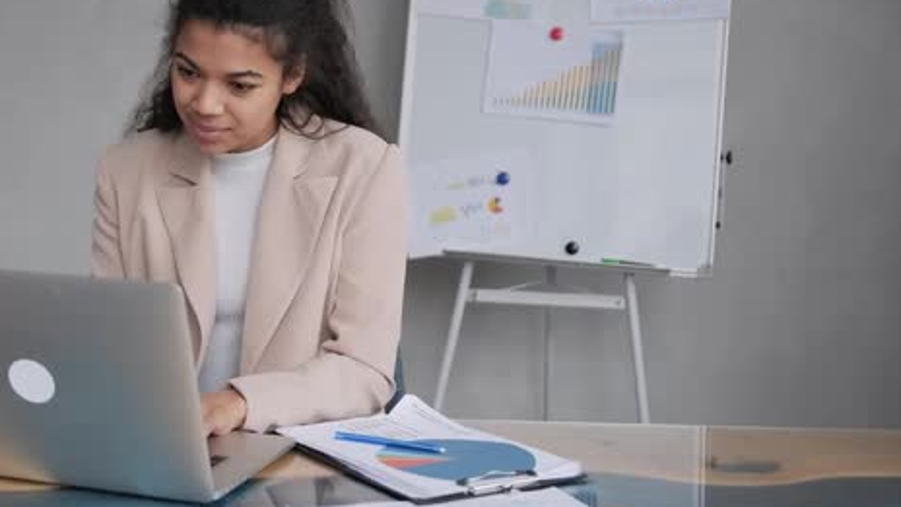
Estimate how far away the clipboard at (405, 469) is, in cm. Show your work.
Opposite edges: (278, 431), (583, 474)
Actual size across the view ≈ 29.4 cm
Apparent size = √((583 − 278)² + (474 − 431)²) = 308 px
Focal length ≈ 1230 px
Depth = focal length × actual size ÷ apparent size = 1230 × 29.4 ÷ 308 = 117.4 cm
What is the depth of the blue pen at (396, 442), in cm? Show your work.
Opposite edges: (334, 434), (444, 450)
Actual size across the view ≈ 11.0 cm
Apparent size = √((444 − 334)² + (450 − 434)²) = 111 px
Depth = focal length × actual size ÷ apparent size = 1230 × 11.0 ÷ 111 = 121.9 cm
